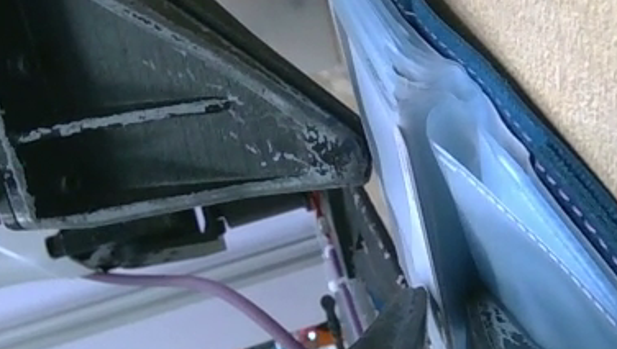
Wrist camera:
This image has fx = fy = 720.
Pixel 384,143 appears at a camera distance of 6.1 in.
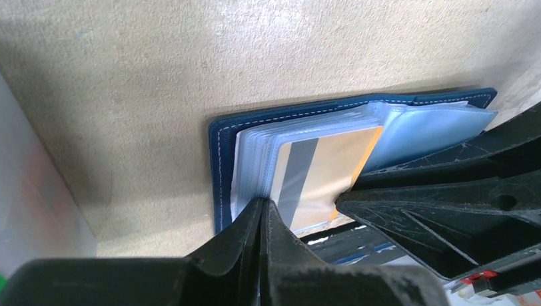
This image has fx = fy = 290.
Pixel 500,255 appears at a camera distance of 5.5 in.
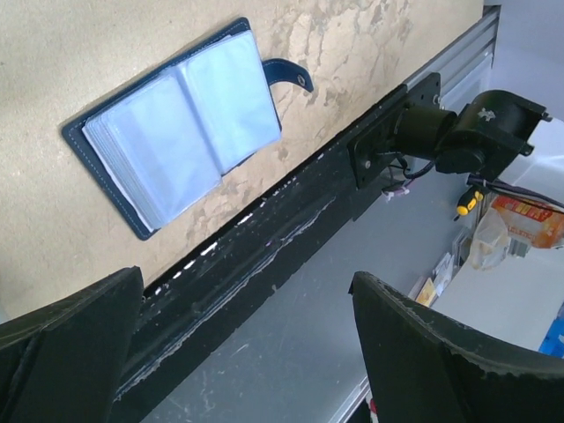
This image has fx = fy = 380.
Pixel 157,49 appears at a camera distance of 9.8 in.
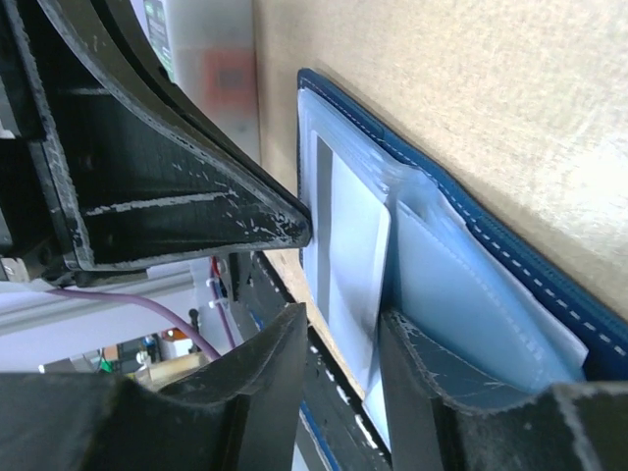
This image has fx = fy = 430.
Pixel 262,147 appears at a camera distance of 10.1 in.
